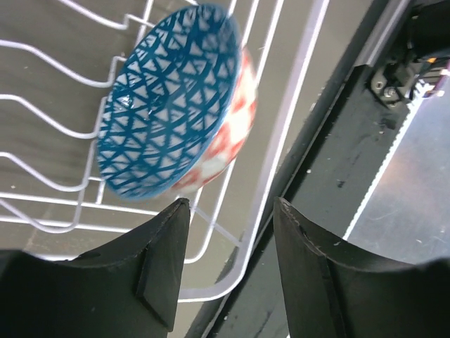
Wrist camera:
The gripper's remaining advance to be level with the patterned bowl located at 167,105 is 8 centimeters.
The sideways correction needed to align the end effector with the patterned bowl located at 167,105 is 5 centimeters left.
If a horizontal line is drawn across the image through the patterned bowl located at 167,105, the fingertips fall below it.
